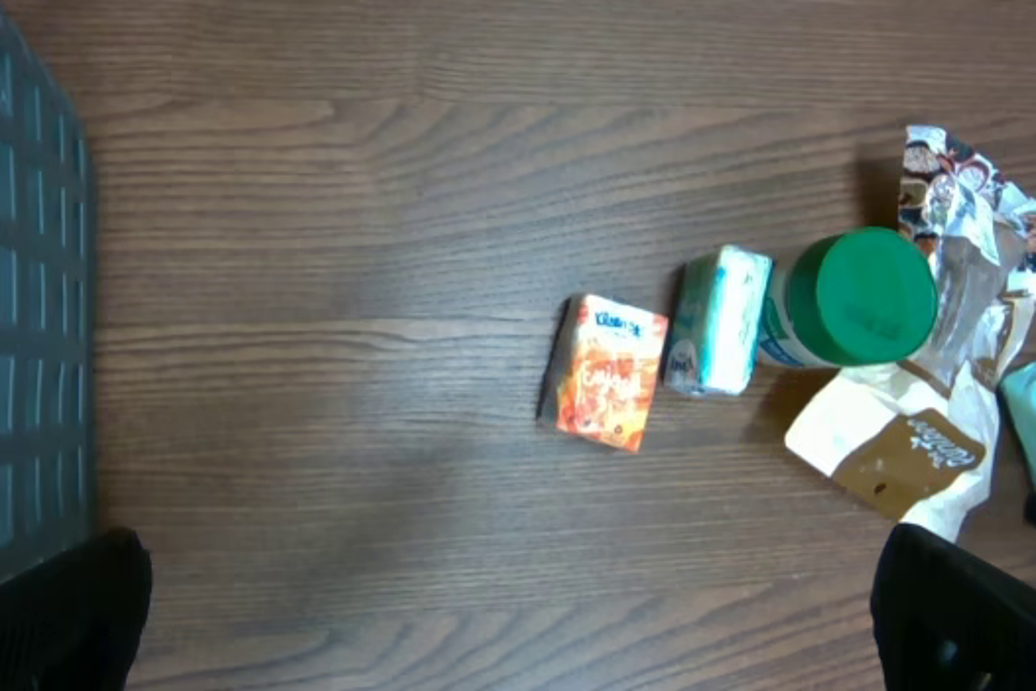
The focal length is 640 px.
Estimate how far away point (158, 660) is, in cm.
32.0
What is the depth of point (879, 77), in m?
0.407
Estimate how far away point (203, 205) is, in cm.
33.8
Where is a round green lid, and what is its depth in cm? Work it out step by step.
Pixel: (861, 280)
Edge pixels: (790, 317), (932, 282)
Size in pixels = sqrt((932 - 790)^2 + (317 - 282)^2) = 146 px
Physical size ≈ 6.9 cm
Depth = focal length * physical size / size in pixels = 640 * 6.9 / 146 = 30.2 cm
